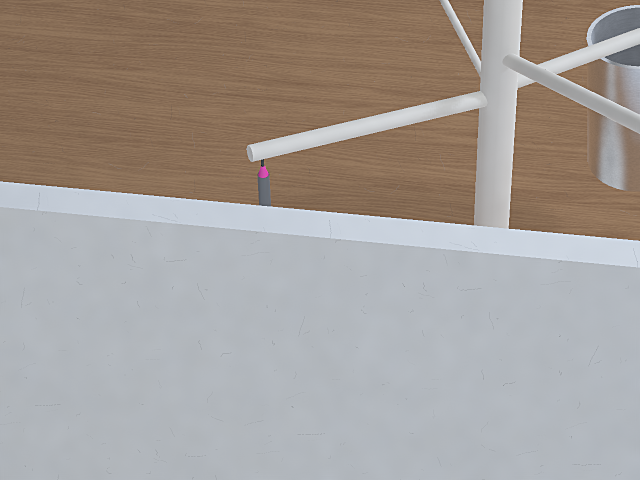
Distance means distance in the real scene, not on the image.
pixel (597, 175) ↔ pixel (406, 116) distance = 0.19 m
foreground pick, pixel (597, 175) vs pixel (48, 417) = pixel (48, 417)
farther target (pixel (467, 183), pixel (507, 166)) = pixel (467, 183)
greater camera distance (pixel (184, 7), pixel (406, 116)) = pixel (184, 7)
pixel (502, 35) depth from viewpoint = 1.13 m
